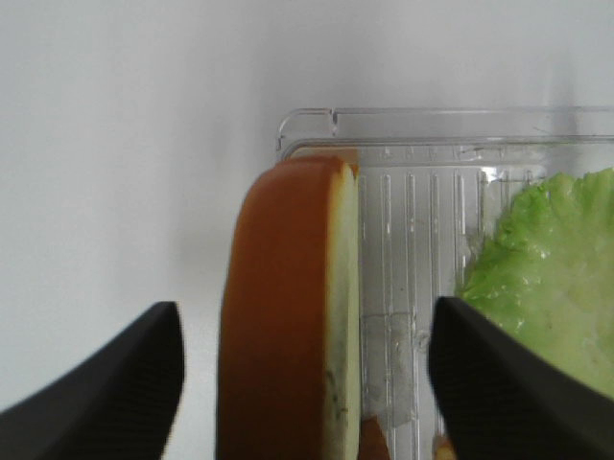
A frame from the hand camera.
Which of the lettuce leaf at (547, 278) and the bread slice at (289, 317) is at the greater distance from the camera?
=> the lettuce leaf
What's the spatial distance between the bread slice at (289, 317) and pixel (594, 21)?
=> 22.5 cm
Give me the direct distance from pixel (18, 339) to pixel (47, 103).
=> 9.8 cm
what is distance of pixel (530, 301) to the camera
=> 20.3 cm
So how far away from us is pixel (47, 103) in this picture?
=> 19.6 cm
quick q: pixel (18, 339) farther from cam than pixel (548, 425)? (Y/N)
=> Y
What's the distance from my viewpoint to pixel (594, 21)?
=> 22.1 cm
